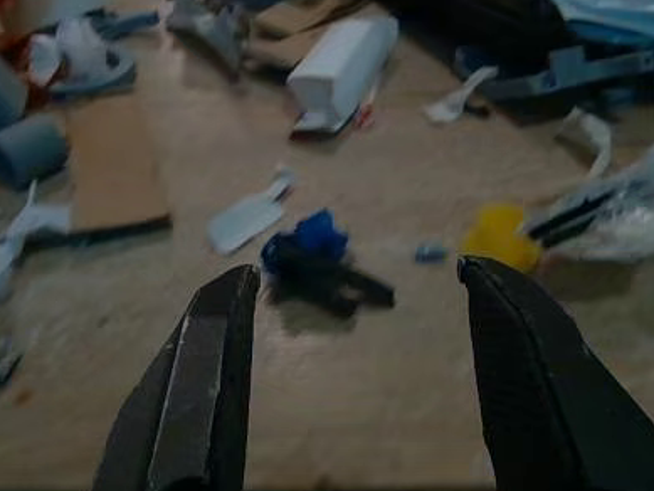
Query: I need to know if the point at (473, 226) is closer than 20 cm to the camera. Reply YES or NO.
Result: NO.
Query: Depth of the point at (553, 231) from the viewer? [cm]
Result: ~27.0 cm.
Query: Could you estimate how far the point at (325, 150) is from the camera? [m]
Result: ~0.355 m.
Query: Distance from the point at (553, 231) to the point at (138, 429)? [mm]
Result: ~225 mm.
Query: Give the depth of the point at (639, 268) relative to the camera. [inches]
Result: ~10.4 in.
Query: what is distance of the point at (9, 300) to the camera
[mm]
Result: ~272 mm.
